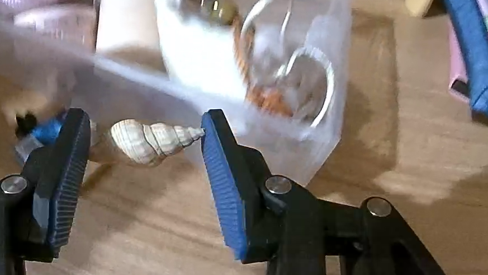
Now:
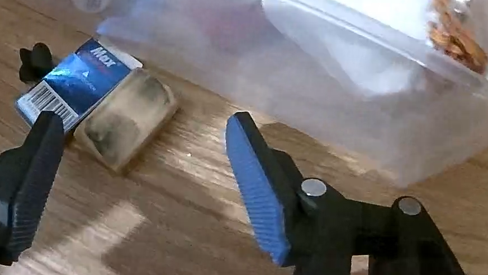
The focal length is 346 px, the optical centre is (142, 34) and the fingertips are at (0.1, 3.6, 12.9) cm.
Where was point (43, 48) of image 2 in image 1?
[31, 116]
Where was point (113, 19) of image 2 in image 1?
[79, 97]
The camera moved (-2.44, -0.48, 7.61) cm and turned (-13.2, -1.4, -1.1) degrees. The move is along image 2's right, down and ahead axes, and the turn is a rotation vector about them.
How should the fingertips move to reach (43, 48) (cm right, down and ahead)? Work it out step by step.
Match in image 1: (31, 116)
Lens distortion: too large to triangulate
Depth by eye ≈ 15.6 cm
Right of the camera ≈ -4.6 cm
Down from the camera ≈ 0.7 cm
From the fingertips = (right, down, depth) - fingertips = (-4.6, 0.7, 15.6) - (0.1, 3.6, 12.9) = (-4.7, -2.9, 2.7) cm
Between the fingers? no
